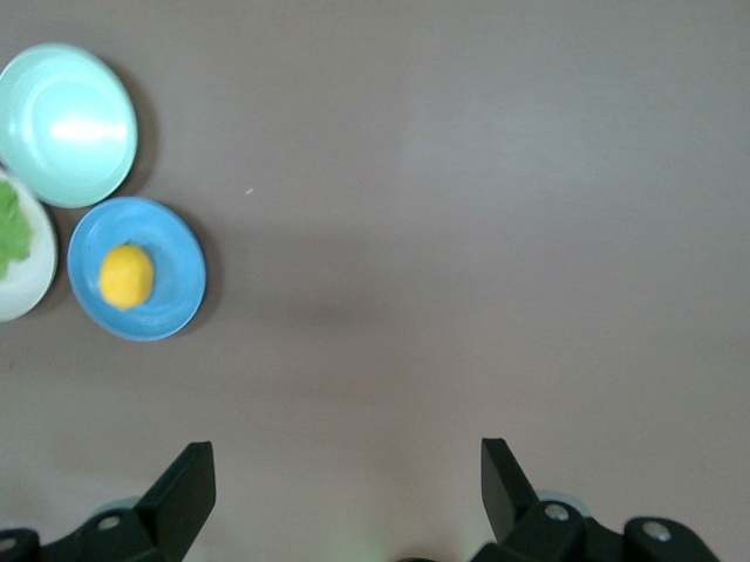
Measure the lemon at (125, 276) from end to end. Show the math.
Actual size ≈ 8.8 cm
Edges: (125, 244), (125, 309)
Apparent size = 309 − 244 = 65 px
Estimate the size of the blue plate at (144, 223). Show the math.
Actual size ≈ 20.3 cm
Edges: (137, 198), (137, 340)
Apparent size = 340 − 198 = 142 px
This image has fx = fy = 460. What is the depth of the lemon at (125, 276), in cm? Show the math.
Depth = focal length × actual size ÷ apparent size = 460 × 8.8 ÷ 65 = 62.3 cm
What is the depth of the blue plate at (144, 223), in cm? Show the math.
Depth = focal length × actual size ÷ apparent size = 460 × 20.3 ÷ 142 = 65.8 cm
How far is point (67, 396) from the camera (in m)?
0.716
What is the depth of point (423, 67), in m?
0.549
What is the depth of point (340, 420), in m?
0.671
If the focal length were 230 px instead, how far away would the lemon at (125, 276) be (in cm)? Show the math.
Depth = focal length × actual size ÷ apparent size = 230 × 8.8 ÷ 65 = 31.1 cm
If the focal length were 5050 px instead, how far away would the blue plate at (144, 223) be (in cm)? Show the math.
Depth = focal length × actual size ÷ apparent size = 5050 × 20.3 ÷ 142 = 721.9 cm
